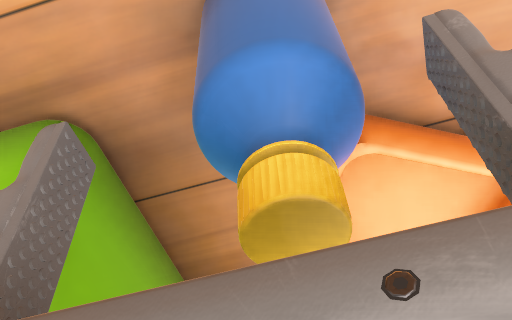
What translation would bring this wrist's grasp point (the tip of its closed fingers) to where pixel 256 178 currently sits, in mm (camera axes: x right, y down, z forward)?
(4, 24, -32)

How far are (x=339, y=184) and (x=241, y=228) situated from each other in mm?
27

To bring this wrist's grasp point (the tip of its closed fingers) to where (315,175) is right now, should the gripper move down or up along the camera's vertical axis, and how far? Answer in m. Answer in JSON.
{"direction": "down", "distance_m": 0.023}

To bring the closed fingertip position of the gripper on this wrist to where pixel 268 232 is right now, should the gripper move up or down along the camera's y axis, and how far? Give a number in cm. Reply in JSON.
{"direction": "down", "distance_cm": 3.7}

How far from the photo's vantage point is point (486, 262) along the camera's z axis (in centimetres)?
6.1

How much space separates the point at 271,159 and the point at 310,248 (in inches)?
0.95

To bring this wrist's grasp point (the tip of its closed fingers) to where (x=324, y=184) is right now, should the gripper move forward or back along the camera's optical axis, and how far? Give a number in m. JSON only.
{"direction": "back", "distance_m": 0.038}

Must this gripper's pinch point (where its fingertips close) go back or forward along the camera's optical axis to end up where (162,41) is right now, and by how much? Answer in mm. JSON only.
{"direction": "forward", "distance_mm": 73}

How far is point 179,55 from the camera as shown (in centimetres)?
23.1

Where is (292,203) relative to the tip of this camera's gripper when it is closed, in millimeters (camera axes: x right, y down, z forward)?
(12, 29, -41)

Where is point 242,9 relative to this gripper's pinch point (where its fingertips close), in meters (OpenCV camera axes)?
(-0.001, -0.031, 0.012)

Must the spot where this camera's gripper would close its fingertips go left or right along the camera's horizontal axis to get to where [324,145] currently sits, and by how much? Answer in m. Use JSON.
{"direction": "right", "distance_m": 0.023}

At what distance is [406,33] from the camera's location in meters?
0.23

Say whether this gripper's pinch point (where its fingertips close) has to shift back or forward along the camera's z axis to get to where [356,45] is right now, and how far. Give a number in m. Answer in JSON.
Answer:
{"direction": "forward", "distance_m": 0.078}

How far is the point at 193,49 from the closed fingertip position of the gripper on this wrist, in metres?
0.09

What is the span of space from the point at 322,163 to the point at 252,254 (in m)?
0.03

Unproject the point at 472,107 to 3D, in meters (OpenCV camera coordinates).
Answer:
(0.051, -0.012, 0.115)

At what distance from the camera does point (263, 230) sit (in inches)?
4.61

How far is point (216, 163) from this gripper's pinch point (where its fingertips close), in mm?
23

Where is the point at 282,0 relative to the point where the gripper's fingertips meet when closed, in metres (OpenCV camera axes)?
(0.013, -0.034, 0.013)
